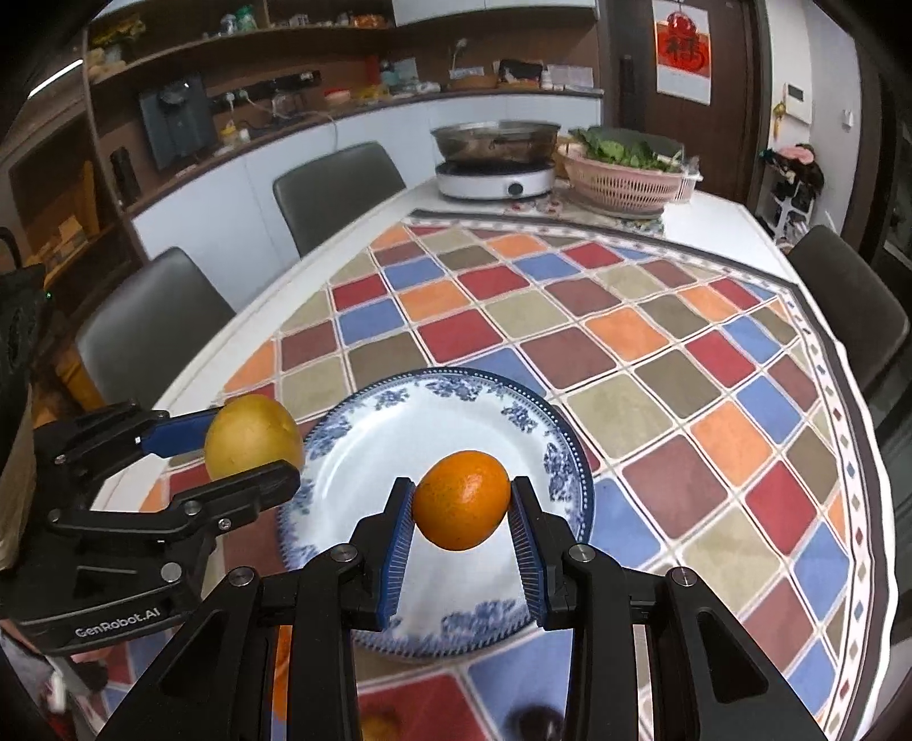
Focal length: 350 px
Operator: If a person described the yellow fruit seen at (251,433) as being to the left of the small orange seen at (460,503) here, did they make an error?
[A] no
[B] yes
Robot: A
Operator: If every pixel's x is replaced by image width minus x, does the small orange seen at (460,503) then sit to the right or left of the yellow fruit seen at (251,433)?
[A] left
[B] right
Robot: A
